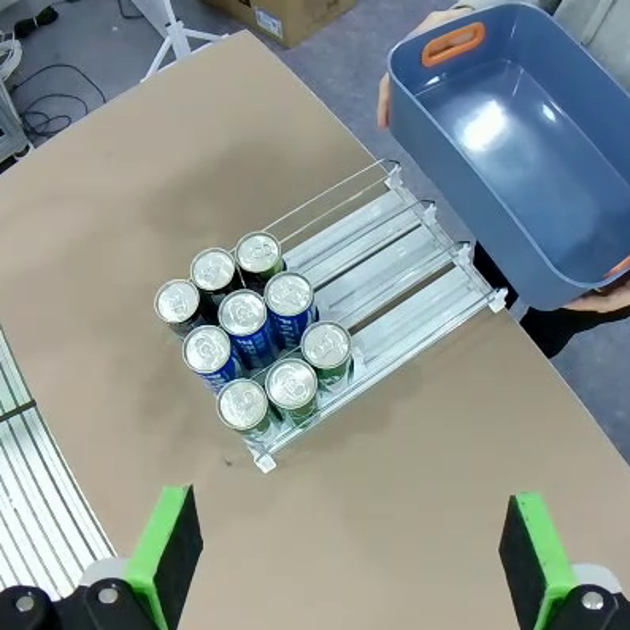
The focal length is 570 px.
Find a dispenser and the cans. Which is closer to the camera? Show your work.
Dispenser: pixel (391, 257), depth ≈ 75.6 cm
Cans: pixel (251, 349), depth ≈ 60.7 cm
Depths: 60.7 < 75.6
Closer to the camera: cans
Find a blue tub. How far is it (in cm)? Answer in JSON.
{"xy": [532, 146], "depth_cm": 54.4}
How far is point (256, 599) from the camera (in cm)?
63.3
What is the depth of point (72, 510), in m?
0.793
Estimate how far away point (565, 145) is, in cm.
54.1
